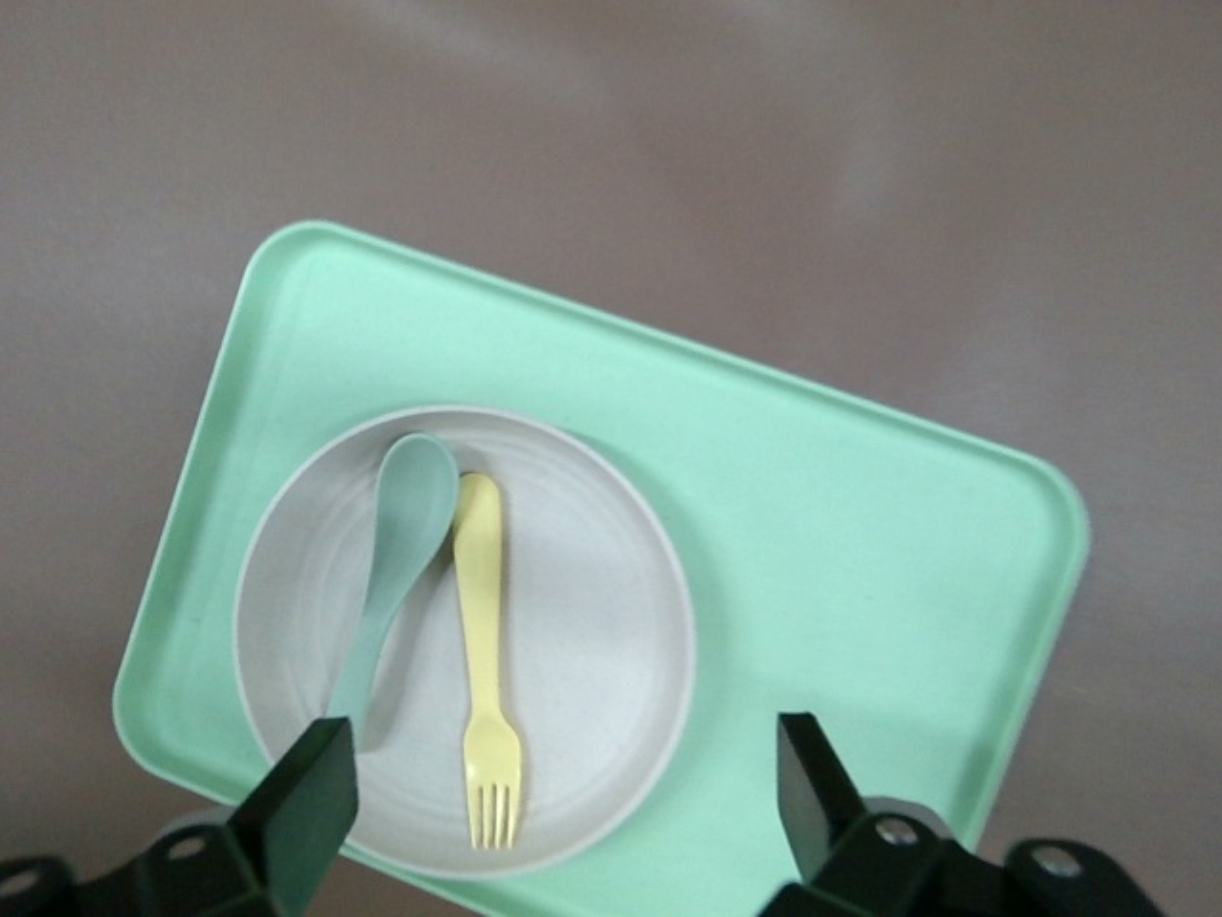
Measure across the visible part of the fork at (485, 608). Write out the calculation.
Actual size ≈ 16.2 cm
Edge pixels: (479, 474), (497, 848)
Apparent size = √((497 - 479)² + (848 - 474)²) = 374 px
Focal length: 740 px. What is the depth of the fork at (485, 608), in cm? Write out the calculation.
Depth = focal length · actual size / apparent size = 740 · 16.2 / 374 = 32.1 cm
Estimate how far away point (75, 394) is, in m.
0.353
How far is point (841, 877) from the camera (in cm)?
9.3
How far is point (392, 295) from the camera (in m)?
0.333
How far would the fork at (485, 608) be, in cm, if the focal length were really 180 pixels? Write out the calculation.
Depth = focal length · actual size / apparent size = 180 · 16.2 / 374 = 7.8 cm
